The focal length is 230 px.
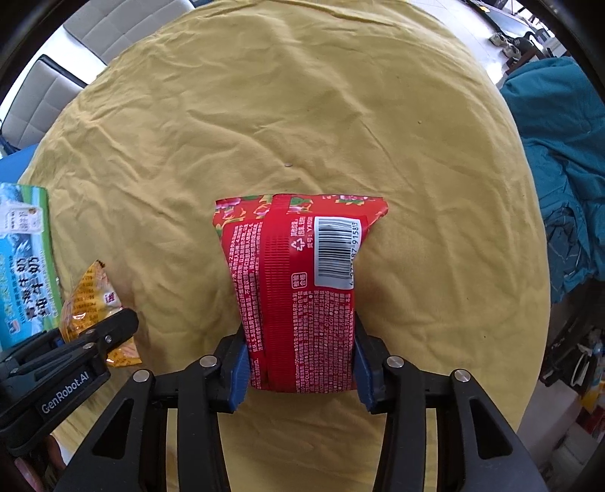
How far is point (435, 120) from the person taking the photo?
0.101 meters

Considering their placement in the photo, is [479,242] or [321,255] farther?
[479,242]

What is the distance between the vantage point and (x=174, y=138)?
0.128 m

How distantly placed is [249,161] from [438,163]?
0.107 meters

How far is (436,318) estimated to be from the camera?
112 millimetres

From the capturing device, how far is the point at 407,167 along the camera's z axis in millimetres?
110

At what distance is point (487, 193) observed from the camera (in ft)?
0.328

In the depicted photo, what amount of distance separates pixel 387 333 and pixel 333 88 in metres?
0.145

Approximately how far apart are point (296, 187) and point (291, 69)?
82 millimetres

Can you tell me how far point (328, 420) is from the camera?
126 millimetres

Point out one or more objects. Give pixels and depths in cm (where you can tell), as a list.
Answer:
- red snack packet (298, 287): 8.4 cm
- yellow packet (92, 298)

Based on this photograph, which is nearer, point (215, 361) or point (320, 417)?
point (215, 361)

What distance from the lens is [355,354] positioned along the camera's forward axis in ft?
0.285

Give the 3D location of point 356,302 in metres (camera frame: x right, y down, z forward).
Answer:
(0.030, 0.024, 0.119)

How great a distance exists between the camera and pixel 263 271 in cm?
8.4

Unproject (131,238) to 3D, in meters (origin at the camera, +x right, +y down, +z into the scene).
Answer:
(-0.123, -0.013, 0.136)

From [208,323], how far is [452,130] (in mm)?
187

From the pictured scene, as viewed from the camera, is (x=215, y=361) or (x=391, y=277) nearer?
(x=215, y=361)
